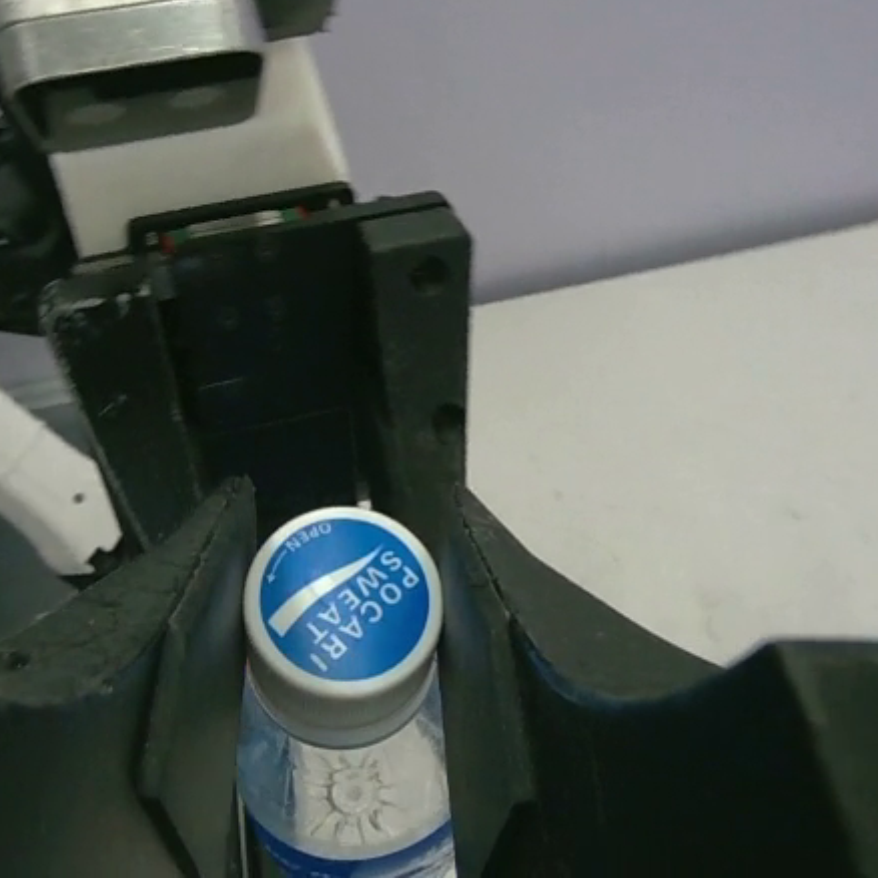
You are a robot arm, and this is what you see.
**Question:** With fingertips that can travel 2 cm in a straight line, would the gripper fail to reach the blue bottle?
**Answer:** yes

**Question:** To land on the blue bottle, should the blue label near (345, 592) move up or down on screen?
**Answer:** down

